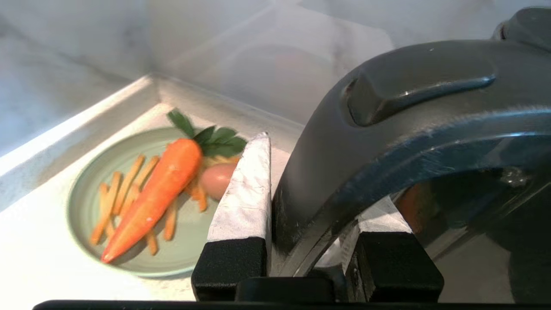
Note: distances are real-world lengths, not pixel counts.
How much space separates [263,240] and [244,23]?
303 mm

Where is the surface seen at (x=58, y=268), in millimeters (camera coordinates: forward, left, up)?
(257, 205, -100)

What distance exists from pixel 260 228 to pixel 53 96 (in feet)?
1.152

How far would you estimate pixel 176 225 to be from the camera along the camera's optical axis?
30.3cm

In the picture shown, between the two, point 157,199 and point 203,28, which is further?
point 203,28

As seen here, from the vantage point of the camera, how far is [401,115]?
0.238ft

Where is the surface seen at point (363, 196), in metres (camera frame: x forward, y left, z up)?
(0.075, -0.023, -0.010)

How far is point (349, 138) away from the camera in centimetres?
8.0

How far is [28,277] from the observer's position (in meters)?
0.251

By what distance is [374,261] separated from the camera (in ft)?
0.249

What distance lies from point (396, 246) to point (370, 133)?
33mm

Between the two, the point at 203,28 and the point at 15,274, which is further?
the point at 203,28

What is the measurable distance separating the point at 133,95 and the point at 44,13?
148 mm

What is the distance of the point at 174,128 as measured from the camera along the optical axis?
37.7 centimetres

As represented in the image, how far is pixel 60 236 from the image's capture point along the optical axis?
28.1 cm

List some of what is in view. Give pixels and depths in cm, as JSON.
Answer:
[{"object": "carrot", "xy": [159, 189], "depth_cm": 28.9}, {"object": "green plate", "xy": [86, 189], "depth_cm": 30.6}]

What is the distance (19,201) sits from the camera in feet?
0.995

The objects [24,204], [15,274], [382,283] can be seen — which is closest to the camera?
[382,283]
